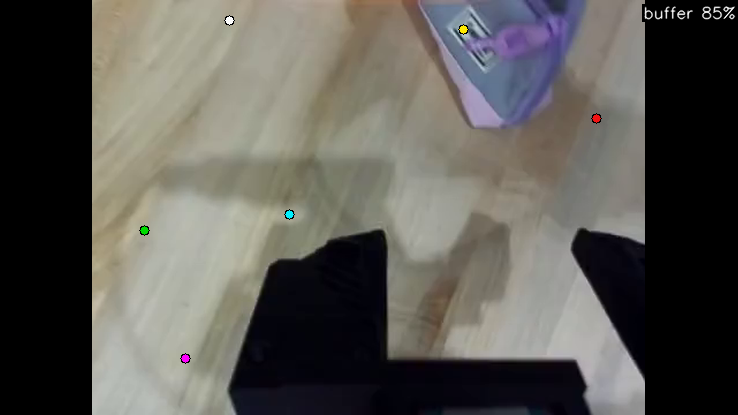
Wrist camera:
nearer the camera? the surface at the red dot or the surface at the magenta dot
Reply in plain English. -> The surface at the magenta dot is closest.
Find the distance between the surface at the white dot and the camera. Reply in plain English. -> 30.7 cm or so.
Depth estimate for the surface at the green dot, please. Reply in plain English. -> The camera is 29.5 cm from the surface at the green dot.
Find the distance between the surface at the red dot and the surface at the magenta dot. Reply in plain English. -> The distance is about 36.8 cm.
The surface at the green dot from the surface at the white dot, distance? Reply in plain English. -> My estimate is 16.0 cm.
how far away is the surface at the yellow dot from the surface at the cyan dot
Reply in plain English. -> It comes to 17.6 cm.
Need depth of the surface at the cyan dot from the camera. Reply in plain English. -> Roughly 30.9 cm from the viewpoint.
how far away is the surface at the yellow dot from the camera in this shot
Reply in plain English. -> 28.0 cm or so.
